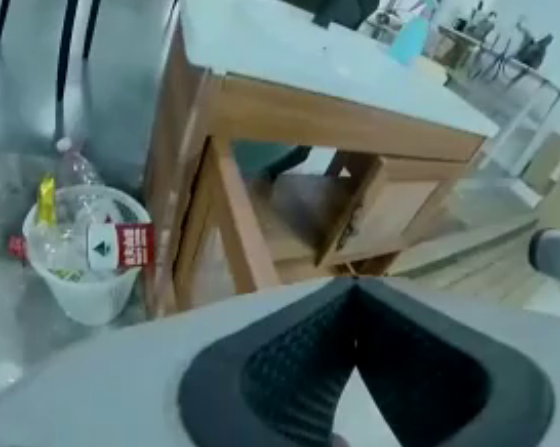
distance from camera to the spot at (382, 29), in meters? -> approx. 2.41m
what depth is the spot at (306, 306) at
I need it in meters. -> approx. 0.10m
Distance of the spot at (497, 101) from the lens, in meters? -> approx. 1.96m
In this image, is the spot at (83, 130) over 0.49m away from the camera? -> yes
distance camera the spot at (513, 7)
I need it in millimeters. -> approx. 1773mm
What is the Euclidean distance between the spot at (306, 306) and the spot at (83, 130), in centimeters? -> approx. 95cm
